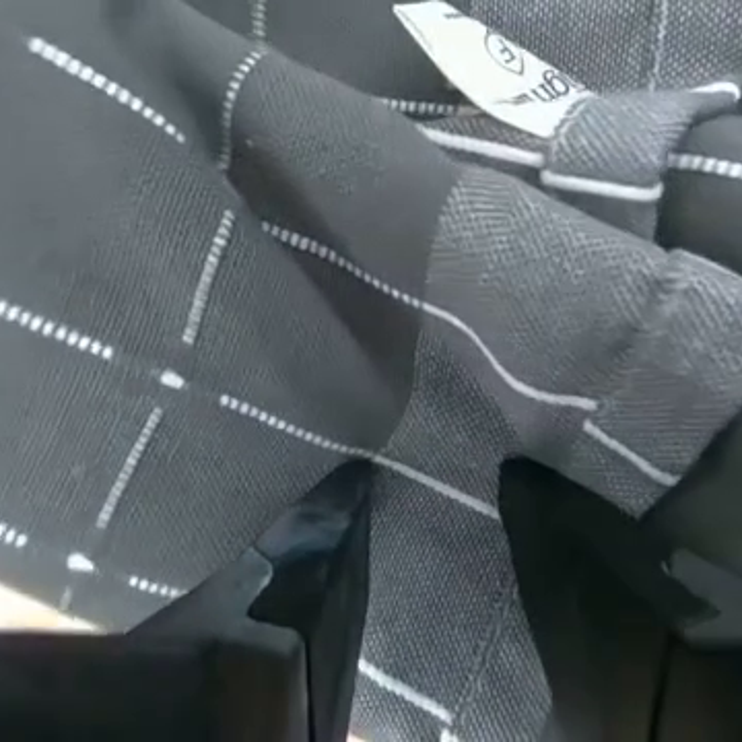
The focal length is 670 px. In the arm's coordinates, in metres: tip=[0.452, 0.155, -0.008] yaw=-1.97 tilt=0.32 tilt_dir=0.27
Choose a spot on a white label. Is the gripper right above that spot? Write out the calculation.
White label: at (501, 75)
Going straight down, the gripper lands at: (447, 484)
Gap right in the image: about 0.008 m
Gap up in the image: about 0.064 m
Image right, in the arm's axes = (cos(yaw), sin(yaw)) = (cos(-1.97), sin(-1.97)) = (-0.389, -0.921)
Image up, in the arm's axes = (-sin(yaw), cos(yaw)) = (0.921, -0.389)
Move = gap right * image right + gap up * image up = 0.008 * (-0.389, -0.921) + 0.064 * (0.921, -0.389) = (0.056, -0.032) m
Goal = tip + move = (0.452, 0.155) + (0.056, -0.032) = (0.508, 0.123) m
Distance to move = sqrt(0.056^2 + (-0.032)^2) = 0.064 m
Lined up (within 0.02 m)? 0.064 >= 0.02, so no
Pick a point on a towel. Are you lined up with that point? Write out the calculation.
Towel: at (429, 464)
Going straight down, the gripper lands at: (447, 484)
Gap right in the image: about -0.003 m
Gap up in the image: about 0.004 m
Image right, in the arm's axes = (cos(yaw), sin(yaw)) = (cos(-1.97), sin(-1.97)) = (-0.389, -0.921)
Image up, in the arm's axes = (-sin(yaw), cos(yaw)) = (0.921, -0.389)
Move = gap right * image right + gap up * image up = -0.003 * (-0.389, -0.921) + 0.004 * (0.921, -0.389) = (0.005, 0.001) m
Goal = tip + move = (0.452, 0.155) + (0.005, 0.001) = (0.457, 0.156) m
Distance to move = sqrt(0.005^2 + 0.001^2) = 0.005 m
Lined up (within 0.02 m)? 0.005 < 0.02, so yes
